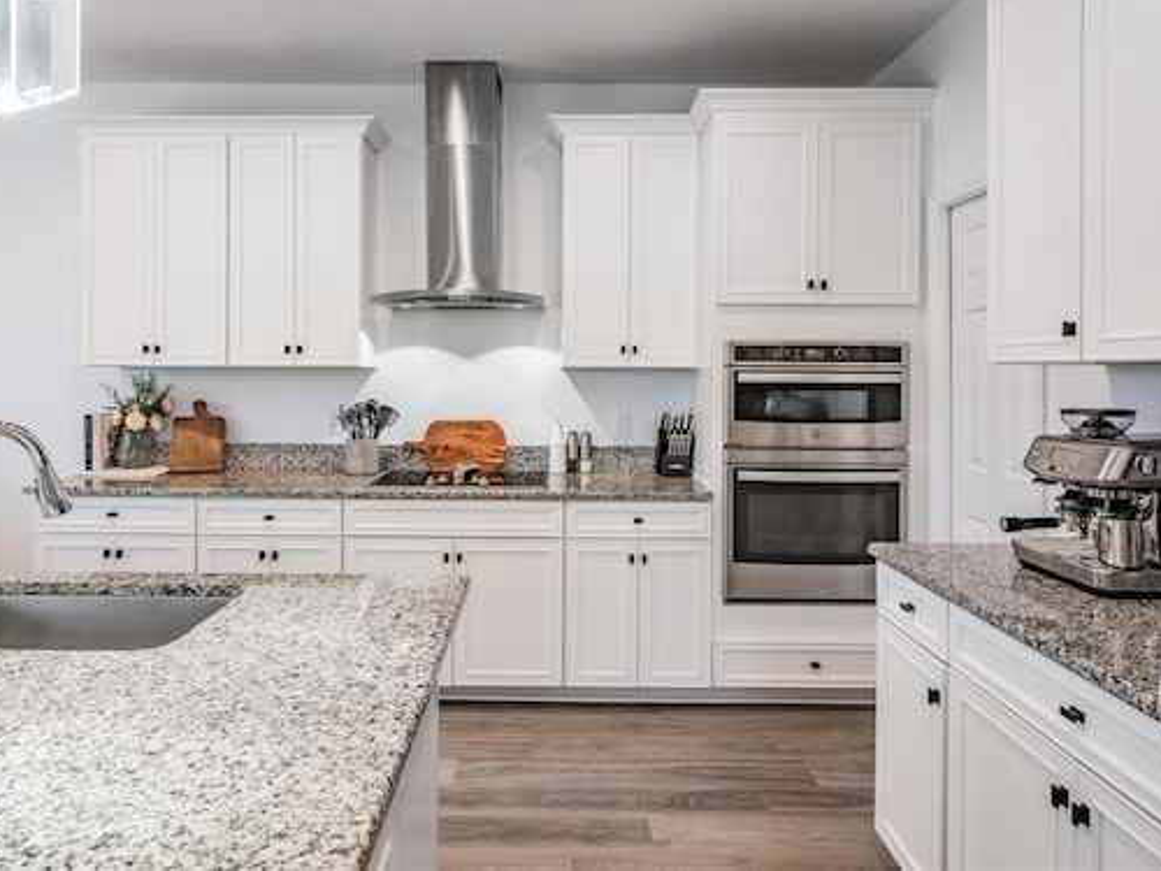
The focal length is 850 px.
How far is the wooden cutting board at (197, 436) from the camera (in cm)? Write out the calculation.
Edge pixels: (197, 399), (197, 474)
Actual size ~ 33.7 cm
Size in pixels = 474 - 399 = 75 px
Distance = focal length * actual size / size in pixels = 850 * 33.7 / 75 = 381.9 cm
